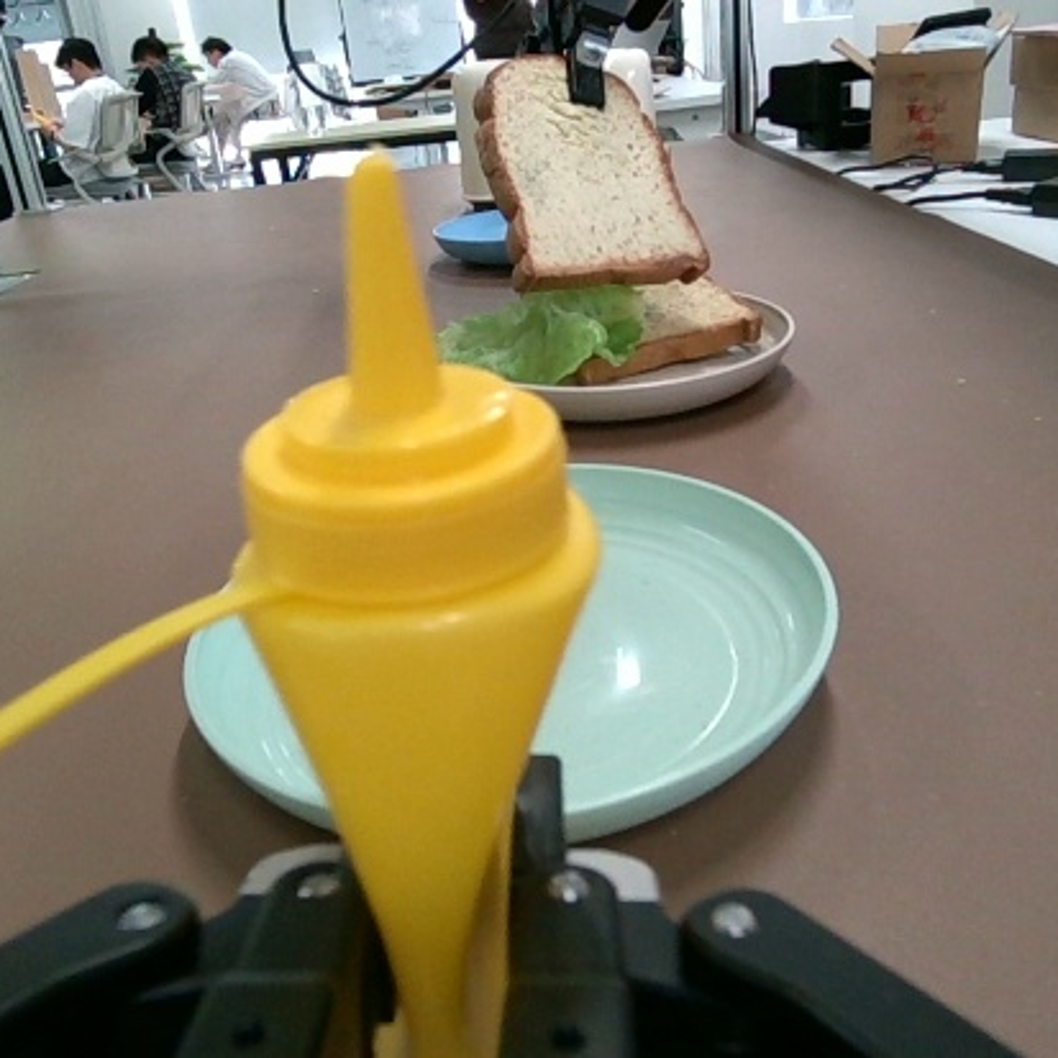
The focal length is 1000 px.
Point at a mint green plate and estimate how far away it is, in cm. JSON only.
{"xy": [708, 621], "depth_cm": 32.1}
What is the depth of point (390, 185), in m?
0.106
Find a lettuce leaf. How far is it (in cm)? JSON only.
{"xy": [544, 334], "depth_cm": 53.5}
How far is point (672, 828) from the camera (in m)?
0.249
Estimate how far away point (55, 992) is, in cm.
9.7
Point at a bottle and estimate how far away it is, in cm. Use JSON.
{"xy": [418, 562], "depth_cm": 10.5}
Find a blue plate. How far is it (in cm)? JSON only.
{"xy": [475, 236], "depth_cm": 88.6}
